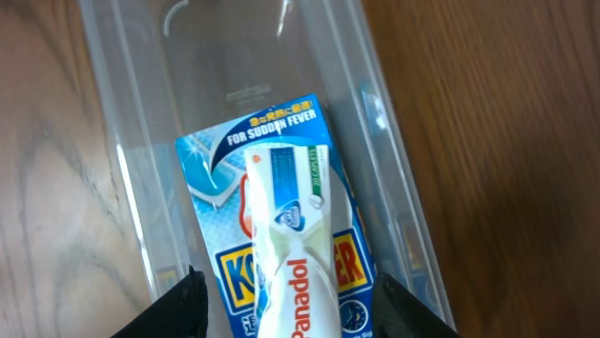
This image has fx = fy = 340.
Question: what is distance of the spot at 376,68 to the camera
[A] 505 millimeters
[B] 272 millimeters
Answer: B

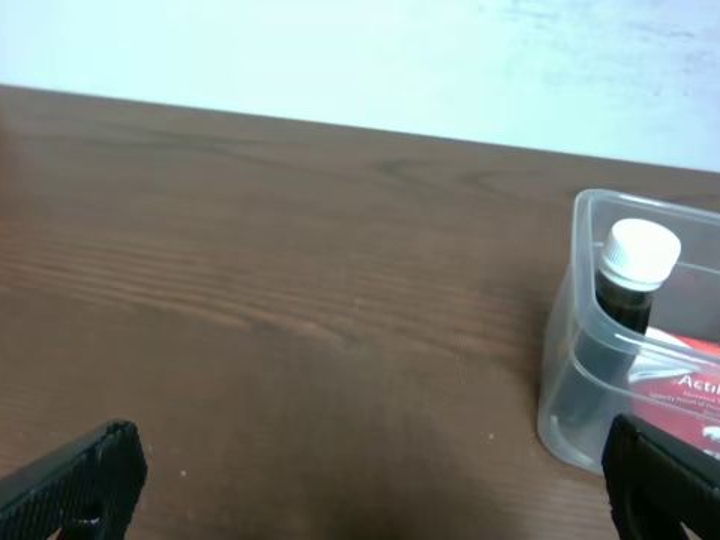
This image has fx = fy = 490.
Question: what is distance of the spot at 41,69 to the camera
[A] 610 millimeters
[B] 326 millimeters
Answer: A

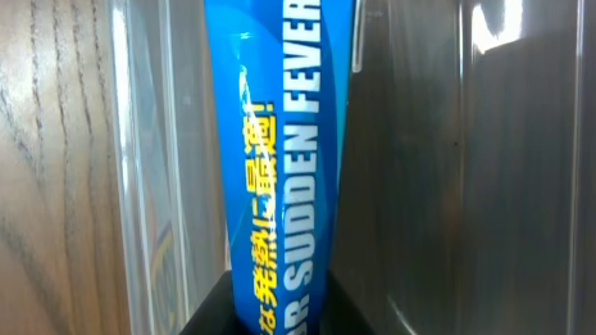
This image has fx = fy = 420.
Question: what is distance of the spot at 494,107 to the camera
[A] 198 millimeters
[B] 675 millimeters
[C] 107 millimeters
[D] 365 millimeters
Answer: A

